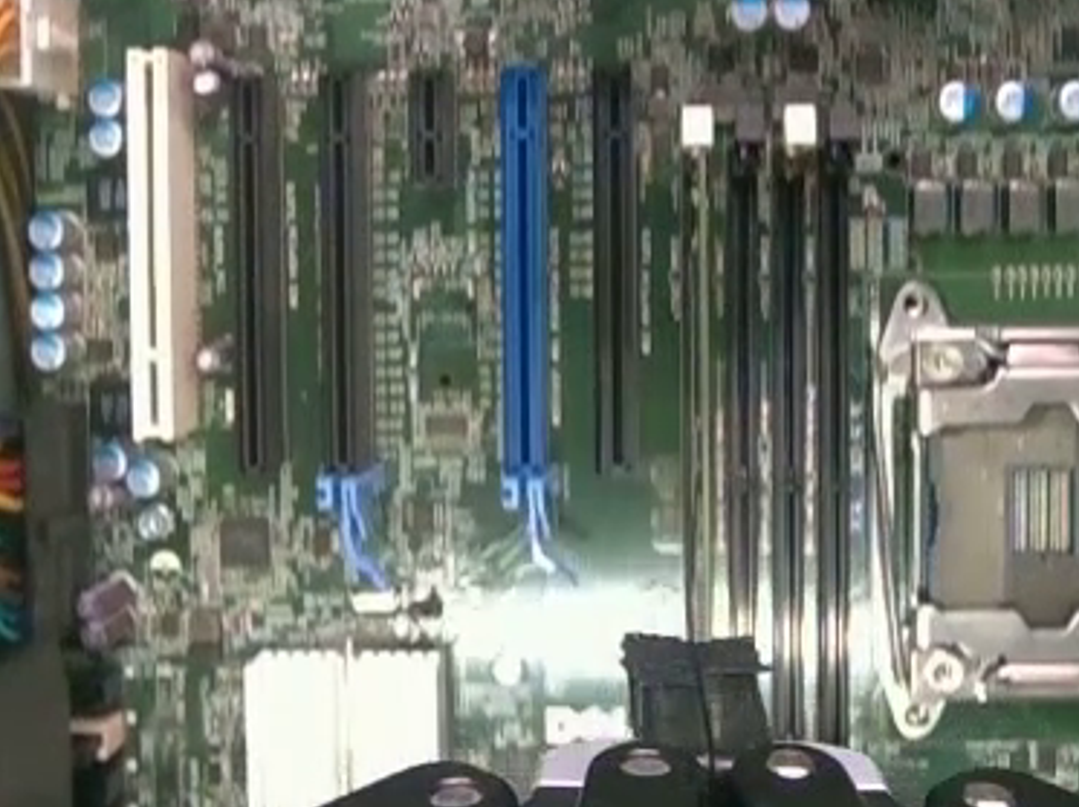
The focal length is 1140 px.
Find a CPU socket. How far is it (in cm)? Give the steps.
Location: (1054, 472)
Opposite edges: (1052, 328), (1052, 698)
Size in pixels = 698 - 328 = 370 px
Real size: about 8.3 cm
Distance from the camera = focal length * real size / size in pixels = 1140 * 8.3 / 370 = 25.6 cm
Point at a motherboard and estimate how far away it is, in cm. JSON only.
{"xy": [918, 299], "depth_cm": 25.9}
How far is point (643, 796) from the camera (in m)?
0.094
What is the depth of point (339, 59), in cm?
26.2
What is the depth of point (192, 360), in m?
0.258
